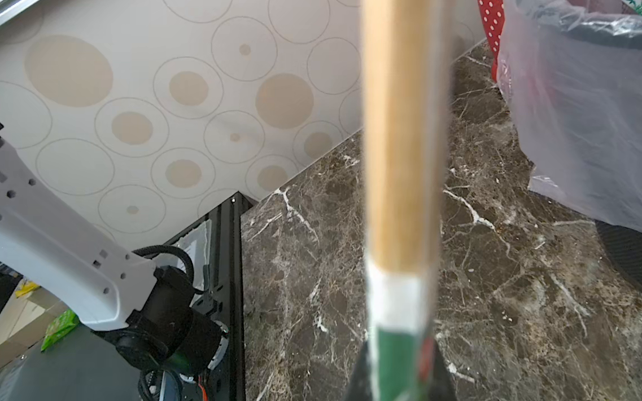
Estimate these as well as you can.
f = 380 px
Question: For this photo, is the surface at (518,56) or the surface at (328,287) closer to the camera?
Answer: surface at (518,56)

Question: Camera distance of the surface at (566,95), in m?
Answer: 0.174

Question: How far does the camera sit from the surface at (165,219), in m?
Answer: 0.819

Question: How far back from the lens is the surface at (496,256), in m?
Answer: 0.396

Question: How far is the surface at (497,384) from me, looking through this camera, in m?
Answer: 0.333

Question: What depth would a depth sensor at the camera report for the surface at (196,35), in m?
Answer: 0.634

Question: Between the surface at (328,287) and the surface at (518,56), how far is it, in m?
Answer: 0.382

